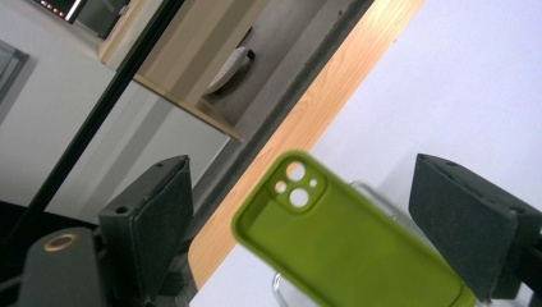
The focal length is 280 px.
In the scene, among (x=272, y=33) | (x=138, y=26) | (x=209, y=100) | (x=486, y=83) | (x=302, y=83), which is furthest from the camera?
(x=209, y=100)

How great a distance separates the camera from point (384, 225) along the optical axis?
18.1cm

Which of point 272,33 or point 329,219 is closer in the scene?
point 329,219

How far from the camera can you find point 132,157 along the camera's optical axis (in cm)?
126.0

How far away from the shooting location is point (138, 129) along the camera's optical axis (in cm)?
121.7

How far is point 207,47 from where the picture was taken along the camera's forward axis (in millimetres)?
1233

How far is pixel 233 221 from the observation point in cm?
18.9

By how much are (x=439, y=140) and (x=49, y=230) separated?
121.5 centimetres

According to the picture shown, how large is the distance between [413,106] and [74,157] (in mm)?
979

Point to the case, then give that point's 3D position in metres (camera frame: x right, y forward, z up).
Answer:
(345,243), at (0.050, 0.186, -0.061)

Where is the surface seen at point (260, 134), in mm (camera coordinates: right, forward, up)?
(-55, 1437, 93)

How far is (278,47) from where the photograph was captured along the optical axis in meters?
1.648

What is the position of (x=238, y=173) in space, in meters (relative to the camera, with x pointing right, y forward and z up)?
(-0.167, 1.431, -0.106)

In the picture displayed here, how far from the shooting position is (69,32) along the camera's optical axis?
3.680 feet

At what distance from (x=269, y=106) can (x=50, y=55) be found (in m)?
0.927

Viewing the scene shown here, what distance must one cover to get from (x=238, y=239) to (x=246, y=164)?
4.054ft

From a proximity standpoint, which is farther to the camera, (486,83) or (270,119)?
(270,119)

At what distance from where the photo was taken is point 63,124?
1.063 meters
